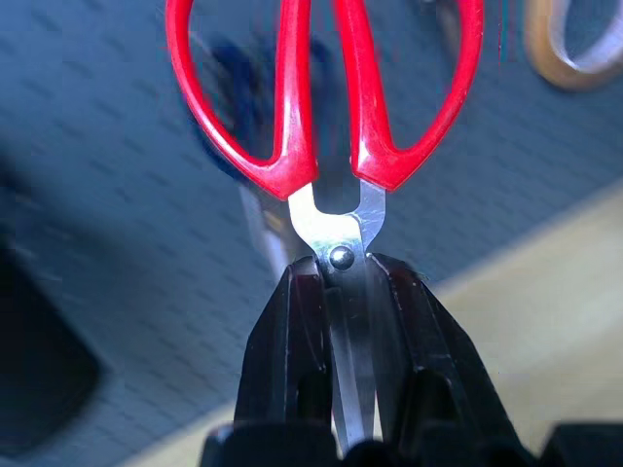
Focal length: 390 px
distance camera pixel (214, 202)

10.4 in

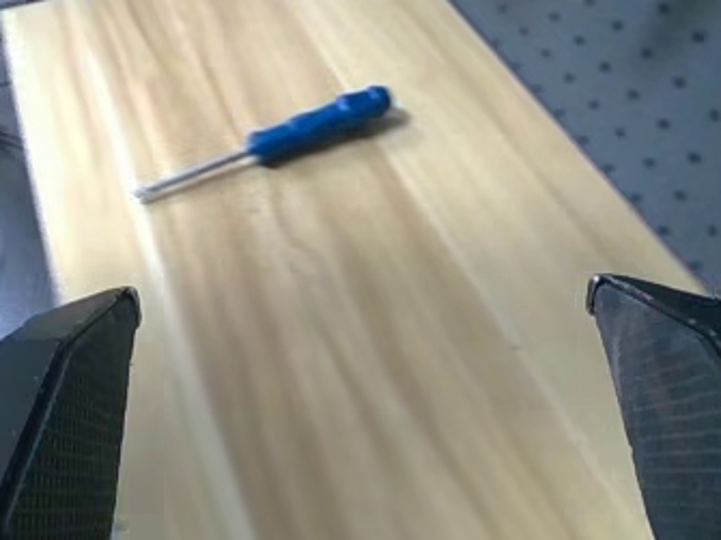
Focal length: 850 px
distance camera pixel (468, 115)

19.5 in

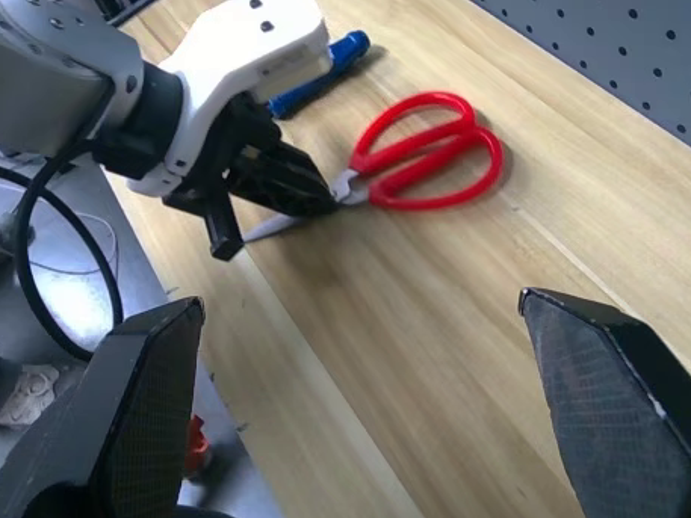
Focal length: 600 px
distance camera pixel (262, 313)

13.1 in

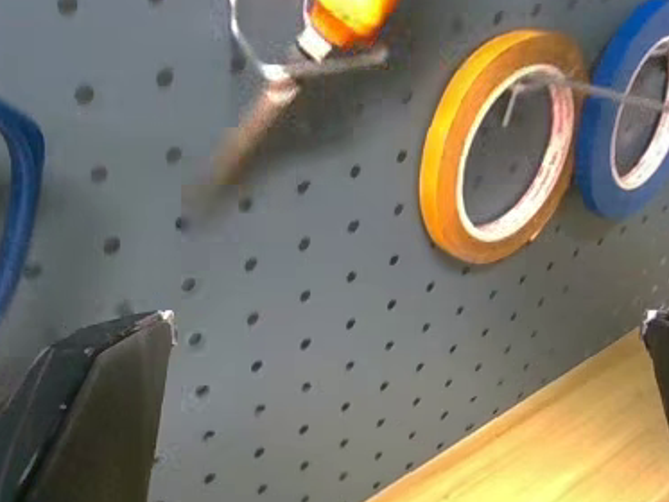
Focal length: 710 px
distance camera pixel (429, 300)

13.1 in

